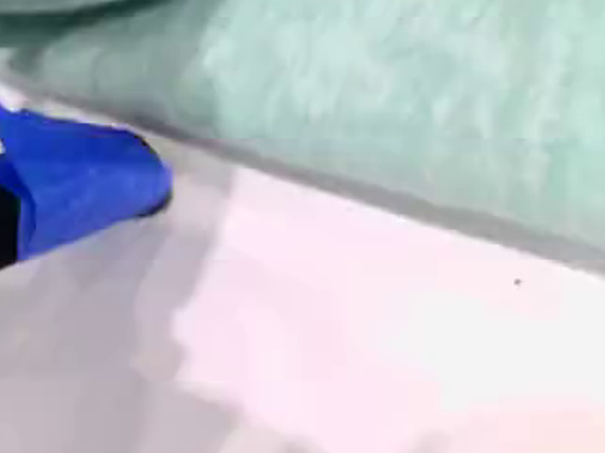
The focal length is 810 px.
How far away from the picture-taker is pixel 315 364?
0.401ft

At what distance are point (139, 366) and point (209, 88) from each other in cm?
5.1

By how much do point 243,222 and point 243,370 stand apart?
2.6 cm

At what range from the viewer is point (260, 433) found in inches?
4.84

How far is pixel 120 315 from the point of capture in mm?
136

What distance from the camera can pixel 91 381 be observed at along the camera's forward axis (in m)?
0.135

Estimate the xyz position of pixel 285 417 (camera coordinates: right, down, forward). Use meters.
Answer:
(-0.003, 0.031, 0.122)

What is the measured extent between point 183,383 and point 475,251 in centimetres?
5.1

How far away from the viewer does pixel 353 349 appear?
0.396 feet

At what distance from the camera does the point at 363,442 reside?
0.117 m

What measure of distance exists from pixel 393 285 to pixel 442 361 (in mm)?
13

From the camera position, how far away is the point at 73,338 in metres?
0.139

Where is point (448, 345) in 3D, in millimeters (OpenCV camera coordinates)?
(20, 18, 116)

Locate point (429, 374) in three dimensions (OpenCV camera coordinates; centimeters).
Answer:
(1.7, 2.2, 11.6)

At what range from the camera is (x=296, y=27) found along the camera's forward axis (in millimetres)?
121

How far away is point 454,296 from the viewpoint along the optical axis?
11.7cm
